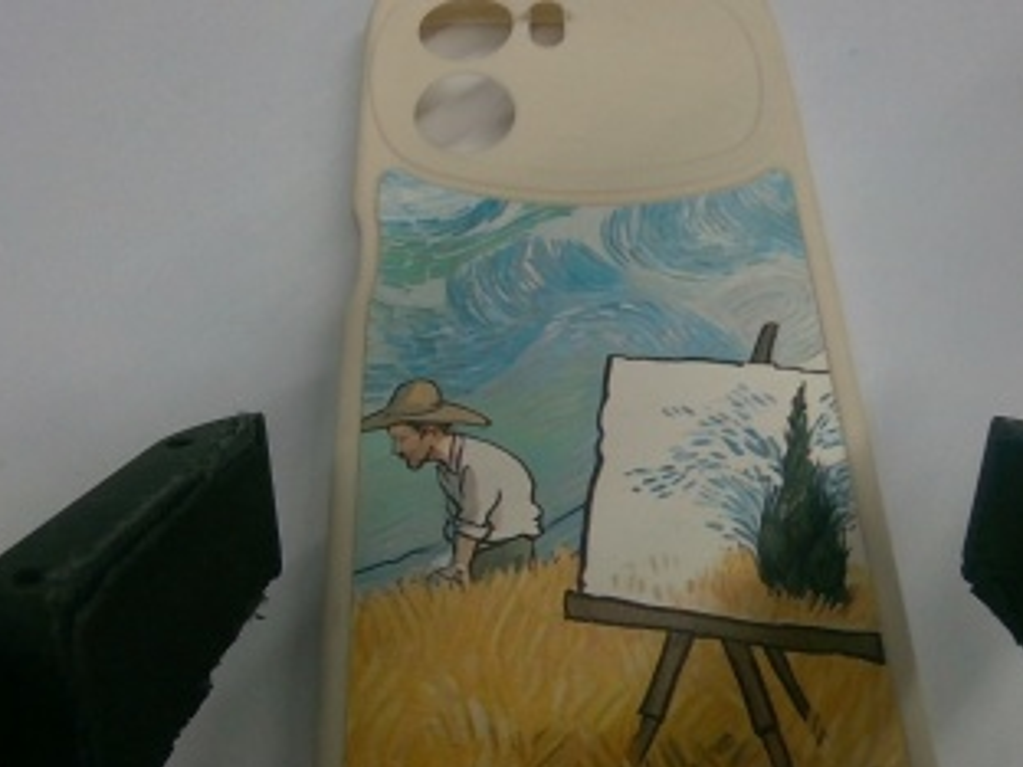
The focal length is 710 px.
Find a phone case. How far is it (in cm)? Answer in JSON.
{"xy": [618, 617], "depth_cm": 9.6}
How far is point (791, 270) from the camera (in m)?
0.120
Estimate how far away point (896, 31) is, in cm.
15.8
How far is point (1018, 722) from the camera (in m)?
0.106
